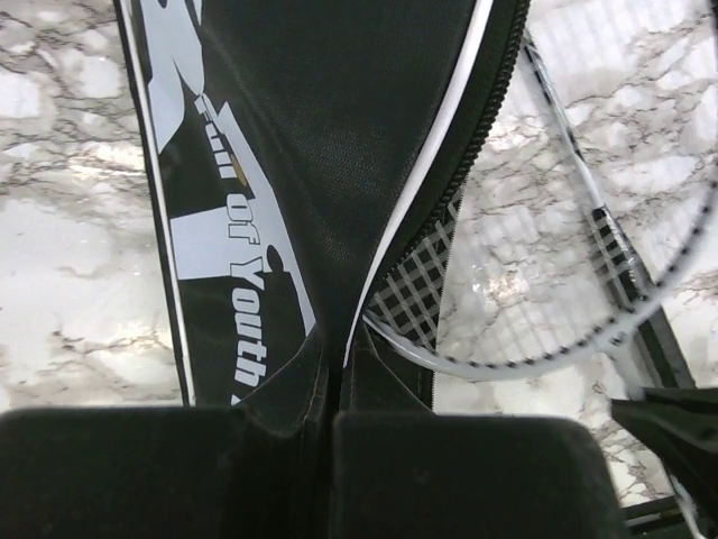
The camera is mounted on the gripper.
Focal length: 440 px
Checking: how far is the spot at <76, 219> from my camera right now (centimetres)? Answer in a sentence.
From where the picture was taken, the spot at <76, 219> is about 24.4 cm away.
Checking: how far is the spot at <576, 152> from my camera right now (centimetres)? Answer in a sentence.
From where the picture was taken, the spot at <576, 152> is about 30.4 cm away.
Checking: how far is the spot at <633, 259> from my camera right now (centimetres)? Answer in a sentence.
From where the picture was taken, the spot at <633, 259> is about 31.0 cm away.
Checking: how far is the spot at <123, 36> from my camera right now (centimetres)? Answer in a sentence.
From where the picture was taken, the spot at <123, 36> is about 22.9 cm away.
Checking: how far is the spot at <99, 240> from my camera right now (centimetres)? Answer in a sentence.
From where the picture was taken, the spot at <99, 240> is about 24.9 cm away.
